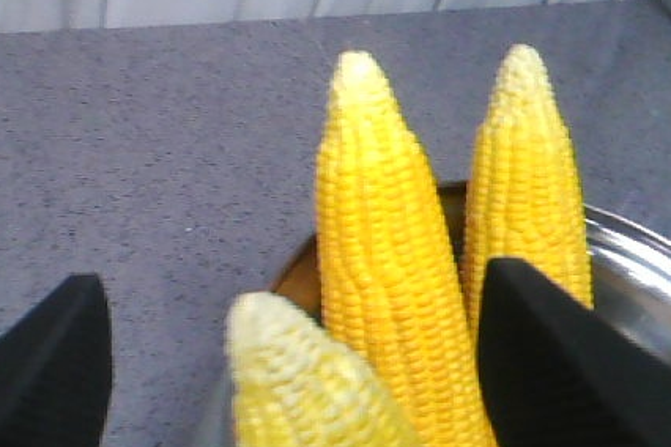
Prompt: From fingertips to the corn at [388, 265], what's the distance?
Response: Around 0.141 metres to the corn at [388, 265].

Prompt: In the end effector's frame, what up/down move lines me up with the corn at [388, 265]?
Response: It's 0.066 metres down in the gripper's frame.

